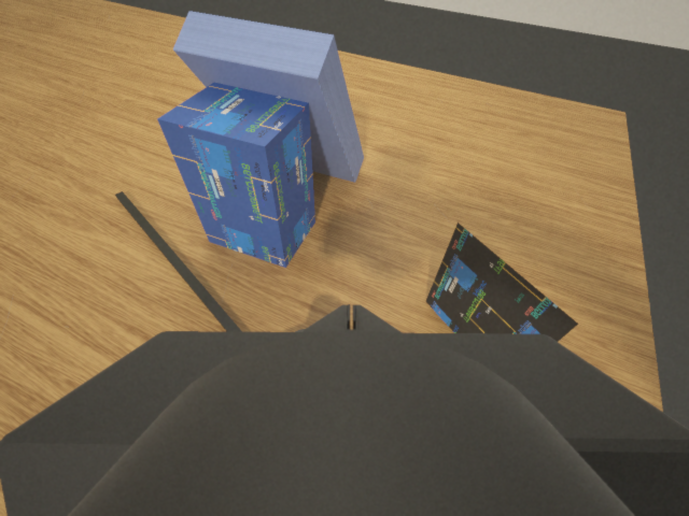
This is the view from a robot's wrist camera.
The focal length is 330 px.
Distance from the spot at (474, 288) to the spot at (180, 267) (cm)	25.0 cm
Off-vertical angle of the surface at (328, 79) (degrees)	0°
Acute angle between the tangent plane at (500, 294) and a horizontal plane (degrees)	90°
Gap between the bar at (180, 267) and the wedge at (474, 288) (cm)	15.3 cm
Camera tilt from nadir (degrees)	40°
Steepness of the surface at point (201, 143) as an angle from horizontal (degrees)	90°
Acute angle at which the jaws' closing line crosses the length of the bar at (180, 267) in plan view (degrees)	45°
